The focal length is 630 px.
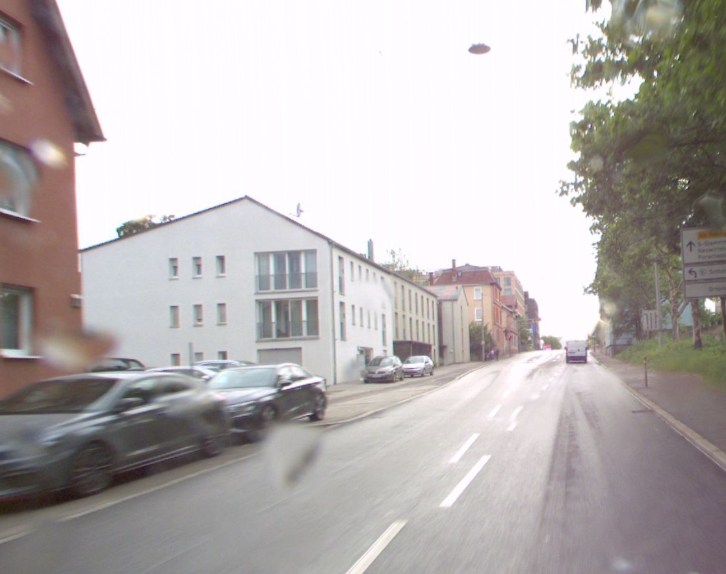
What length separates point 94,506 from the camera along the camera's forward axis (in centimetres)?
770

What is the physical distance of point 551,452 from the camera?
8.89 m

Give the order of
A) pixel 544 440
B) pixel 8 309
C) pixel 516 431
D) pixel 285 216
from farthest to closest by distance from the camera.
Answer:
pixel 285 216 → pixel 8 309 → pixel 516 431 → pixel 544 440

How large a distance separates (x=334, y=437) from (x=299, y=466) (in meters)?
3.00

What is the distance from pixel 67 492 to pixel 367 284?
122ft

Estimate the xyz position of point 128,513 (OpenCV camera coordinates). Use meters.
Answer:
(-2.12, 2.20, 6.96)

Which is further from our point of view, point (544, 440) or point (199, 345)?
point (199, 345)

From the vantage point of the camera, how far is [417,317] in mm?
64893

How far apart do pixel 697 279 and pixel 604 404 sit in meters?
4.91

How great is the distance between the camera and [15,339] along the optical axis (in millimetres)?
16556

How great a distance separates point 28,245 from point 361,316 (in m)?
28.0

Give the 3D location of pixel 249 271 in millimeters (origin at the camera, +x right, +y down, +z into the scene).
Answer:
(-5740, -771, 40040)

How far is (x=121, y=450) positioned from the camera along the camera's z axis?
9.20 meters

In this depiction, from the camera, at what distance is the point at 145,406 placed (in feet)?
32.2

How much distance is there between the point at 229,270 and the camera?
133ft

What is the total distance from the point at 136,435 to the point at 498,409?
9079 millimetres

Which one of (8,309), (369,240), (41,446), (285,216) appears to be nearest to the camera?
(41,446)

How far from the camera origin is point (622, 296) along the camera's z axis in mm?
50624

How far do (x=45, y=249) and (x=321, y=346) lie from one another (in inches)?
866

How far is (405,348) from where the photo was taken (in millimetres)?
54466

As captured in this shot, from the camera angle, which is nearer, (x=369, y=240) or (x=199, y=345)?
(x=199, y=345)

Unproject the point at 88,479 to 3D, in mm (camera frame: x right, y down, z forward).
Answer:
(-2984, 2249, 8534)

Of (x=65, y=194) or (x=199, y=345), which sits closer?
(x=65, y=194)
